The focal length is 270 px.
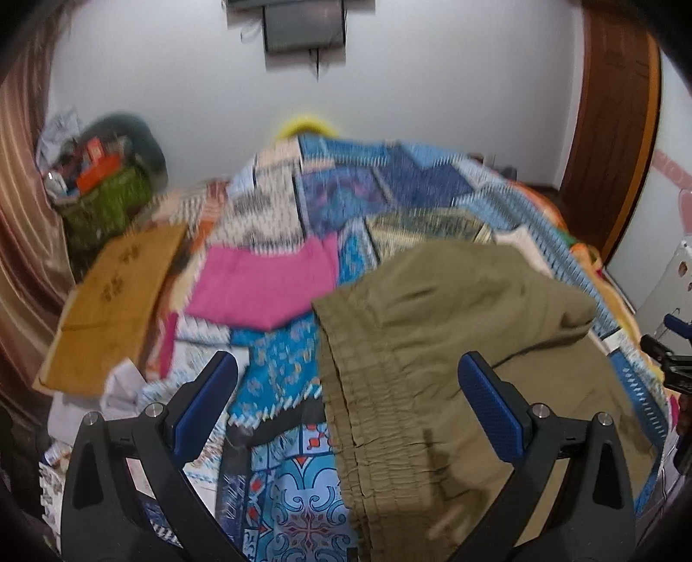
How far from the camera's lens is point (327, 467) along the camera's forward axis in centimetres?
16.4

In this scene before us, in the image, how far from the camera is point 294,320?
1.184 ft

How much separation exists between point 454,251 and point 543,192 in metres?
2.279

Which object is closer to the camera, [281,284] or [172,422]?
[172,422]

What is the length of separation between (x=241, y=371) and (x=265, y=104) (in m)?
1.365

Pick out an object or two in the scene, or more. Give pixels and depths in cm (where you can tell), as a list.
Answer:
- cluttered green basket [103,202]
- pink cloth [268,285]: 41.0 cm
- wooden lap tray [113,298]
- elastic waistband [358,410]: 18.4 cm
- patchwork bedspread [346,194]: 58.1 cm

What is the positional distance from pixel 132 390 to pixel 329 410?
1.077 feet

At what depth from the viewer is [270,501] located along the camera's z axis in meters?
0.154

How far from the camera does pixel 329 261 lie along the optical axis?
39.7cm

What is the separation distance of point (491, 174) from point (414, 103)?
1.027 metres

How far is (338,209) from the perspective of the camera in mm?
565

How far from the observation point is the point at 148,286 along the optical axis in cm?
44.7

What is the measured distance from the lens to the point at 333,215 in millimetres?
561

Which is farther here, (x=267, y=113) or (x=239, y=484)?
(x=267, y=113)

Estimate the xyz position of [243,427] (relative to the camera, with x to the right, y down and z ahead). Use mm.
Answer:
(-117, 168, 249)

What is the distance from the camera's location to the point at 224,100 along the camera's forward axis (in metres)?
1.066

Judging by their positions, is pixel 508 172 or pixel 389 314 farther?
pixel 508 172

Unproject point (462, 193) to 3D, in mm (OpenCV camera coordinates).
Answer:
(260, -192, 544)
